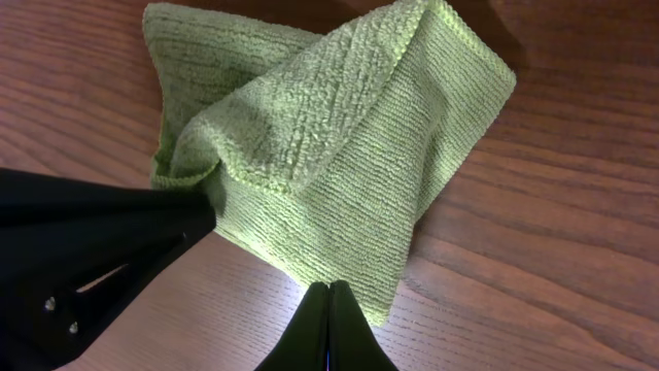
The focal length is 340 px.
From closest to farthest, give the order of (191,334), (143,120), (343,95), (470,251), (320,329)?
(320,329), (343,95), (470,251), (143,120), (191,334)

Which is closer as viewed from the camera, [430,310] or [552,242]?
[552,242]

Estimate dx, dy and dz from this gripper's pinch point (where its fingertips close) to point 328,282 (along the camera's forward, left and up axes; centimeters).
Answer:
(4.6, -0.1, -0.7)

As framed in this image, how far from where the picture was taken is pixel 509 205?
0.507 feet

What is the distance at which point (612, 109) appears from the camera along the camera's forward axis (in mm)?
134

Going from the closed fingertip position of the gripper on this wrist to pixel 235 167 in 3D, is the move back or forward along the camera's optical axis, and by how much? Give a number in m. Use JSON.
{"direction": "forward", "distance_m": 0.021}

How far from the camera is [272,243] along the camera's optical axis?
0.142 meters

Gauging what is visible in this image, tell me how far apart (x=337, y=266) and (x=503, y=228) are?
0.082 m

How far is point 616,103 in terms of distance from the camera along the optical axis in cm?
13.3

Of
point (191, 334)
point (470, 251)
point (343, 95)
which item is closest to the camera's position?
point (343, 95)

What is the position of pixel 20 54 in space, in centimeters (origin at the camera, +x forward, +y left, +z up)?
(24.2, 22.4, 9.5)

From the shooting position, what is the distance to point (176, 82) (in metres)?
0.147

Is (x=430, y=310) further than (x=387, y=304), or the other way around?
(x=430, y=310)

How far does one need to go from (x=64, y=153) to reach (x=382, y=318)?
25.9 cm

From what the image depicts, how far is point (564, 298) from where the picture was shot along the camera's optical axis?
0.155 m

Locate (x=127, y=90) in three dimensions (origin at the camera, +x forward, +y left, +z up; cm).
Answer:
(21.6, 13.0, 6.1)

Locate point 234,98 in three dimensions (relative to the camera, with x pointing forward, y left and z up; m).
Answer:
(0.128, 0.035, 0.033)

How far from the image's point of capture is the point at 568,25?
5.22 inches

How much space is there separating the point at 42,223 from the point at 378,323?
5.13 inches

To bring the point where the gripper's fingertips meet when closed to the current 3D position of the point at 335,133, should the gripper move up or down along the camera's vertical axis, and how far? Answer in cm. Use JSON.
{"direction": "up", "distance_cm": 5.3}

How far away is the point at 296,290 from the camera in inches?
8.10

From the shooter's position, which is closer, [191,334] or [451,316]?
[451,316]

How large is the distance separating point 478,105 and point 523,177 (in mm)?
41

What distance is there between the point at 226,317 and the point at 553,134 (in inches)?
8.71

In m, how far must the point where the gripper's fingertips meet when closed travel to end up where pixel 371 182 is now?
0.056

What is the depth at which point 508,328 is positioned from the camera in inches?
6.58

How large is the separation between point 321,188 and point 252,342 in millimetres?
150
